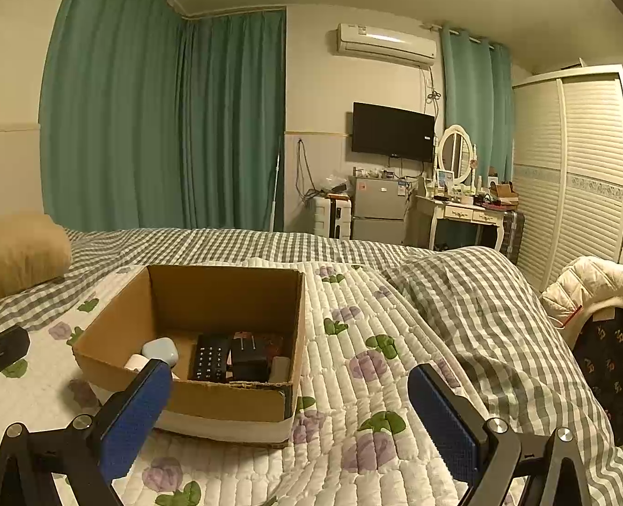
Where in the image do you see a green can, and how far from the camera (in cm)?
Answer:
No green can in this image
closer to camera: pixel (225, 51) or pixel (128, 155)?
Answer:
Pixel (128, 155)
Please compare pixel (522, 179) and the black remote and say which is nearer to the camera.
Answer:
The black remote
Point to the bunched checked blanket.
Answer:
(476, 294)
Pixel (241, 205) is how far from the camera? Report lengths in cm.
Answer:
242.4 centimetres
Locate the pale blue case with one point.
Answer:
(161, 350)
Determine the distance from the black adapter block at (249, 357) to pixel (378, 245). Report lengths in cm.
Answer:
53.4 centimetres
